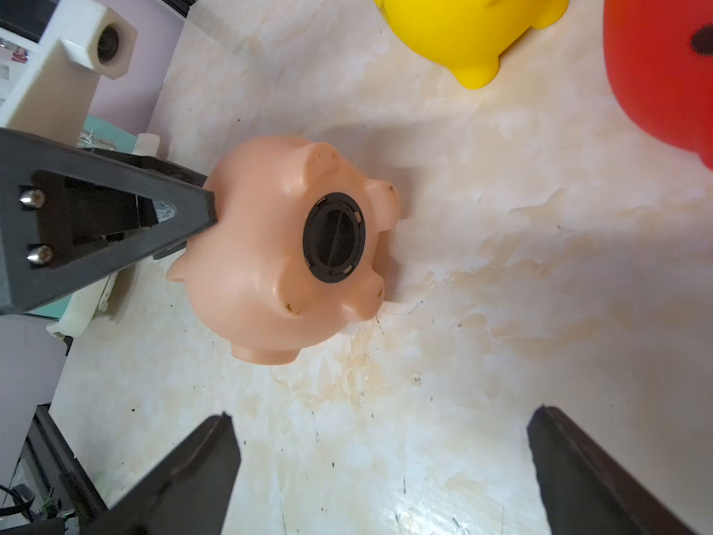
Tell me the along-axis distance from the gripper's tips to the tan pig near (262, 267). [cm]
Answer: Around 7.3 centimetres.
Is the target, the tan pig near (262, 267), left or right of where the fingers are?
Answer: Left.
